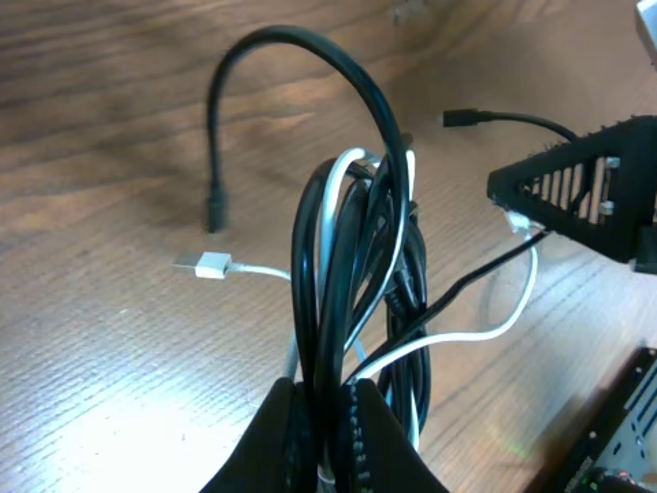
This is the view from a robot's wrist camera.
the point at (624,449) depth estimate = 0.440 metres.
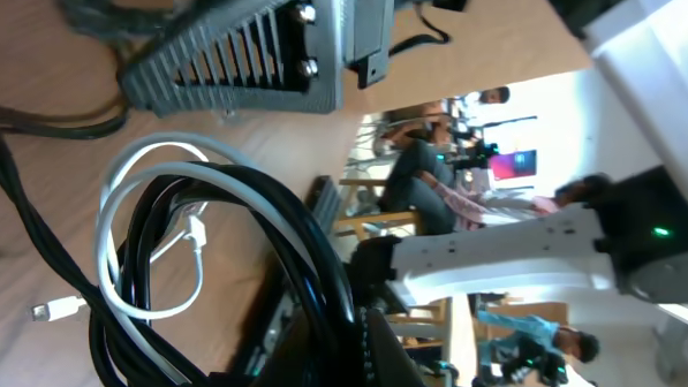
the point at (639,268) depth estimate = 0.284 metres.
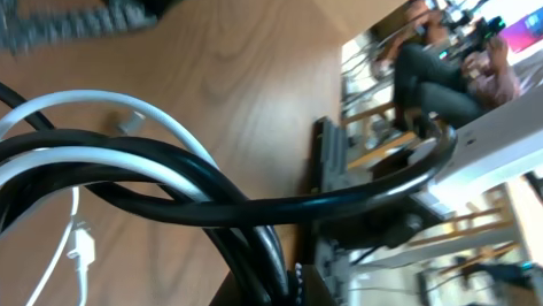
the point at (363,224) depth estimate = 0.432 metres.
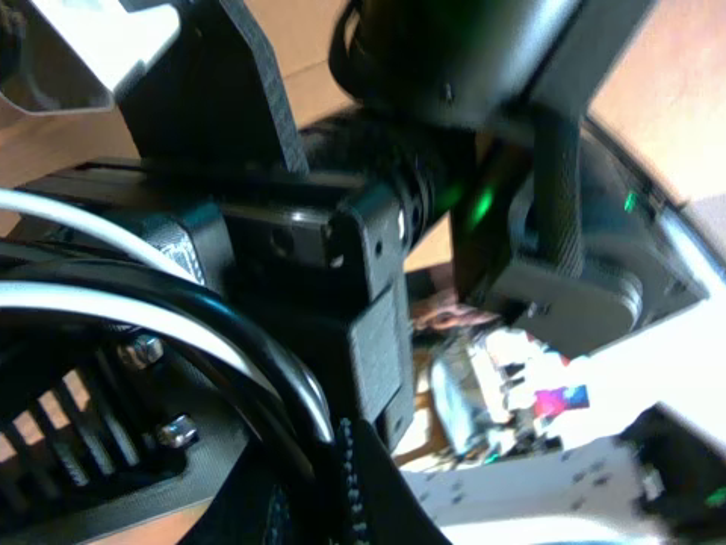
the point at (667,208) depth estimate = 0.208 metres.
